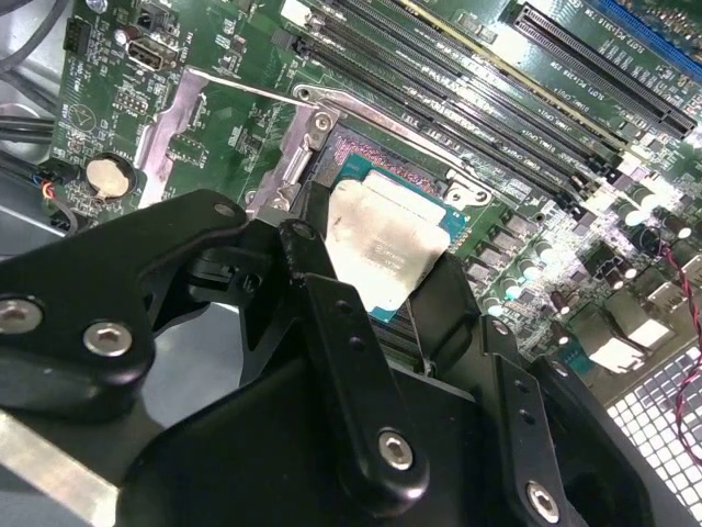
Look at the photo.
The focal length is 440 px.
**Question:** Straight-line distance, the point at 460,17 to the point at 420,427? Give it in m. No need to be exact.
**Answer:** approx. 0.16 meters

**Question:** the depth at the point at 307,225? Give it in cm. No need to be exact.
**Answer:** approx. 12 centimeters

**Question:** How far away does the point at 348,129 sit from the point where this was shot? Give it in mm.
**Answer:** approx. 191 millimeters

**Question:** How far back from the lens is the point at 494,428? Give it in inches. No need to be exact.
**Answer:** approx. 3 inches

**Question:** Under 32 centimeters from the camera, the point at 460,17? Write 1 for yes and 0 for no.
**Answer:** 1

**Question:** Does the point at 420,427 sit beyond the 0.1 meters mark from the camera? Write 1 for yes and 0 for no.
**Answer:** 0

